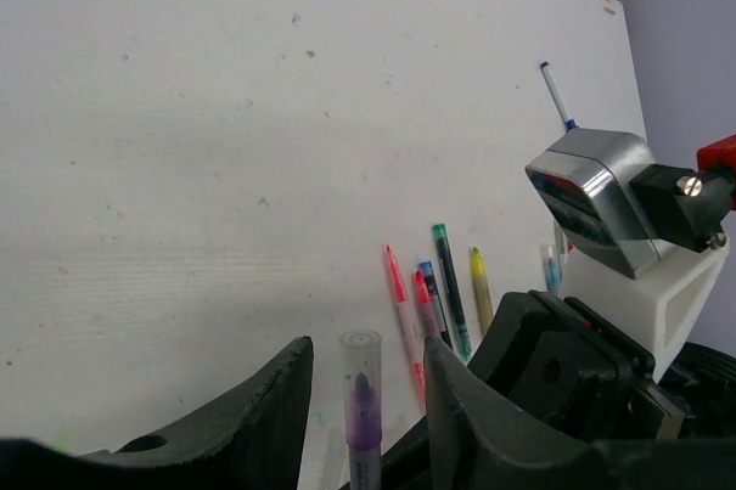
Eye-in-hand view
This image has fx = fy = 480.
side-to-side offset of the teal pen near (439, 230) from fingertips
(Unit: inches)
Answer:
1.8 inches to the right.
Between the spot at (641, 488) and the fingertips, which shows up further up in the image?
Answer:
The fingertips.
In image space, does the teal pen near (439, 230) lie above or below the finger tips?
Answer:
Above.
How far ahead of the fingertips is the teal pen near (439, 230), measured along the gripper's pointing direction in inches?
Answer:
Approximately 8.1 inches.
